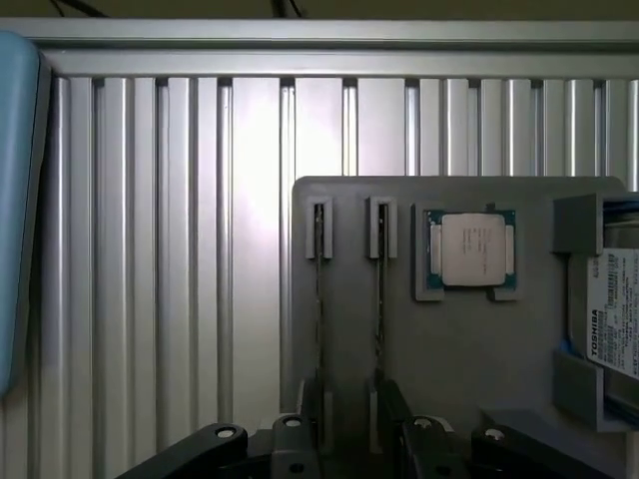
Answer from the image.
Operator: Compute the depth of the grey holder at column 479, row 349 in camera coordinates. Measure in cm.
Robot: approximately 24.1 centimeters
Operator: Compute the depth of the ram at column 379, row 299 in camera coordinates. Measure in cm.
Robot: approximately 23.6 centimeters
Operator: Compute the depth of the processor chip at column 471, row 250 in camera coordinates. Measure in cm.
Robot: approximately 22.8 centimeters
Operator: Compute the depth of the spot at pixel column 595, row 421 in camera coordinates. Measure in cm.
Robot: approximately 20.4 centimeters
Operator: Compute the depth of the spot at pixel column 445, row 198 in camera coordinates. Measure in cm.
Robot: approximately 24.0 centimeters
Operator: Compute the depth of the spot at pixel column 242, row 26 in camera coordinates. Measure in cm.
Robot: approximately 24.8 centimeters
